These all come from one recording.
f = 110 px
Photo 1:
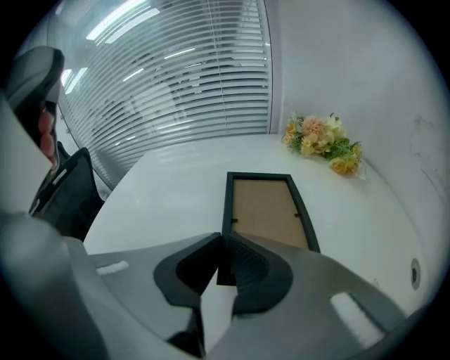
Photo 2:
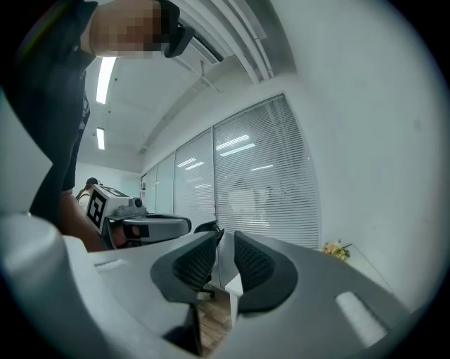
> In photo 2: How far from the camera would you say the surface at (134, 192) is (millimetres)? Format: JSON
{"estimate_mm": 3451}
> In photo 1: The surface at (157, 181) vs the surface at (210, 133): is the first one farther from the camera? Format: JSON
{"estimate": false}
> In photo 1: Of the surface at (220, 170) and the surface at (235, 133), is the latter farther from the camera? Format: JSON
{"estimate": true}
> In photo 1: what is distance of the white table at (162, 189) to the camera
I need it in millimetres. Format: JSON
{"estimate_mm": 209}
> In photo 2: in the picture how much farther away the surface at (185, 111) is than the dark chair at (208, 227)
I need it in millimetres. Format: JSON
{"estimate_mm": 1280}
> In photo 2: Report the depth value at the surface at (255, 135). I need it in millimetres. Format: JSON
{"estimate_mm": 1175}
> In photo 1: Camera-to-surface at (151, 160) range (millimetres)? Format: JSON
{"estimate_mm": 323}
